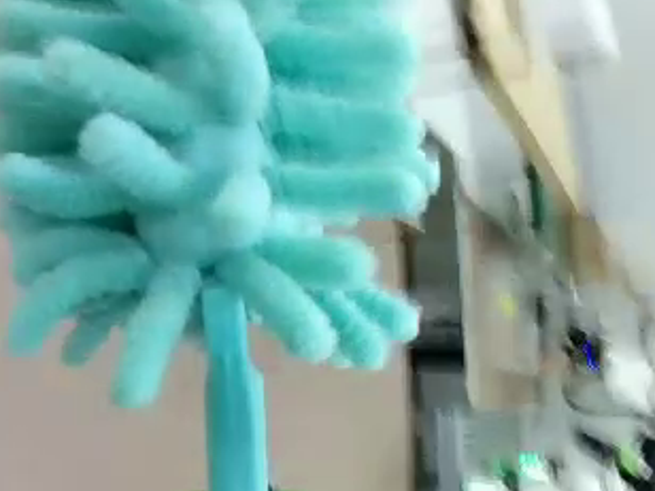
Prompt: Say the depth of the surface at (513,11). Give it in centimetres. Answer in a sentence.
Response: That's 54.4cm.

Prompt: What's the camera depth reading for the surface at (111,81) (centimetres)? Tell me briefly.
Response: Depth: 10.6cm.

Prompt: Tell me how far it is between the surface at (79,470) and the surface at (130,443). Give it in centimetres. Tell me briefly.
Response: 6.7cm

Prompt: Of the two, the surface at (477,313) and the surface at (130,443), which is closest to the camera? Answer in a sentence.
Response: The surface at (130,443) is in front.

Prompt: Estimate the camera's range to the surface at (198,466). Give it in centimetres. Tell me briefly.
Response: Estimated at 69.9cm.

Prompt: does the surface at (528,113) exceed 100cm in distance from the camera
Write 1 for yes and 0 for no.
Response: 0

